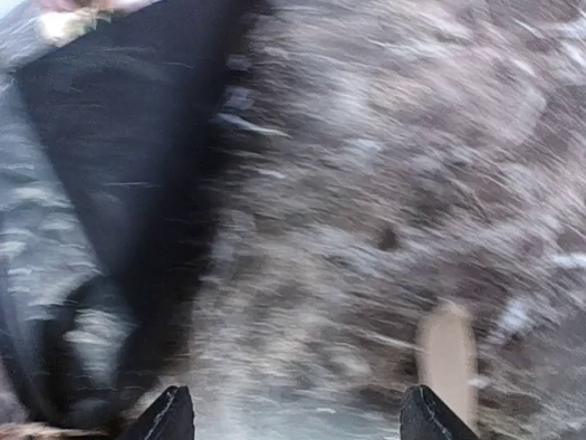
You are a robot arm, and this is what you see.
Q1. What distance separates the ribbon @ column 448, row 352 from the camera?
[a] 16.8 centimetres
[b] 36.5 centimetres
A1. a

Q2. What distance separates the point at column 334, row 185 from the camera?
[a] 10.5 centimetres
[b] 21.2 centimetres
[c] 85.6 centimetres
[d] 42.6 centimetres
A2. b

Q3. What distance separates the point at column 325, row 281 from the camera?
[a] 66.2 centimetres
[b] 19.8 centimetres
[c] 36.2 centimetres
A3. b

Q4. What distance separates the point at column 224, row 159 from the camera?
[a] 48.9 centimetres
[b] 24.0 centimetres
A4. b

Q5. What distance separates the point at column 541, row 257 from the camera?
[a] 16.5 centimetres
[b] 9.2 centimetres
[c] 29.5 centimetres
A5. a

